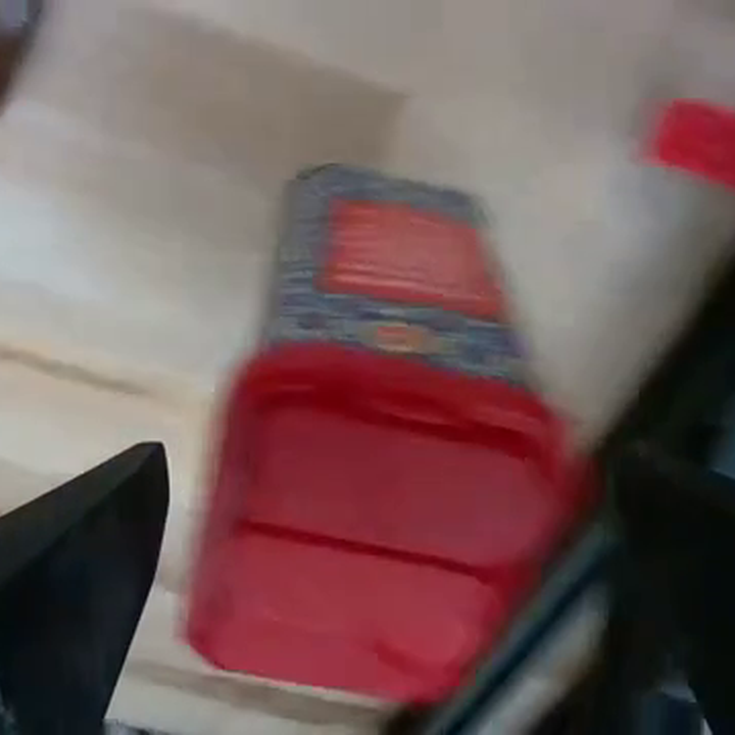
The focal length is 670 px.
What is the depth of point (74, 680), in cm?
7.6
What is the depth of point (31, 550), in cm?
6.9
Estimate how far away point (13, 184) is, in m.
0.153
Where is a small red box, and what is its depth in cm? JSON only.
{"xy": [386, 480], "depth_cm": 8.6}
